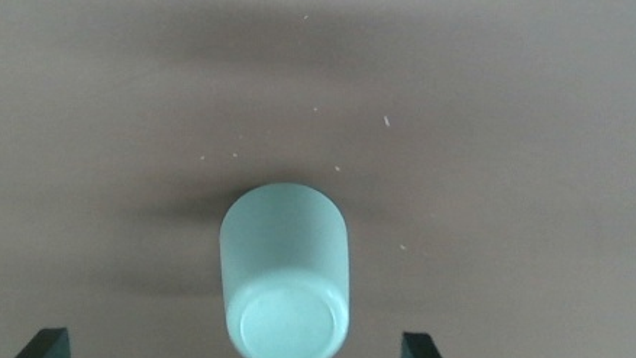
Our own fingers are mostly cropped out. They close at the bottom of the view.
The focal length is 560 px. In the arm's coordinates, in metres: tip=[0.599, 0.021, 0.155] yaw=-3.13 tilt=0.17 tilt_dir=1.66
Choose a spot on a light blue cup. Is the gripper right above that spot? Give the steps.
Light blue cup: at (283, 232)
Going straight down, the gripper lands at: (252, 166)
Gap right in the image ≈ 0.016 m
Gap up in the image ≈ -0.018 m
Image right, in the arm's axes = (cos(yaw), sin(yaw)) = (cos(-3.13), sin(-3.13)) = (-1.000, -0.012)
Image up, in the arm's axes = (-sin(yaw), cos(yaw)) = (0.012, -1.000)
Move = gap right * image right + gap up * image up = 0.016 * (-1.000, -0.012) + (-0.018) * (0.012, -1.000) = (-0.016, 0.018) m
New position = tip + move = (0.599, 0.021) + (-0.016, 0.018) = (0.583, 0.039) m
Length of the move = sqrt((-0.016)^2 + 0.018^2) = 0.024 m
Lined up (within 0.02 m)? 0.024 >= 0.02, so no
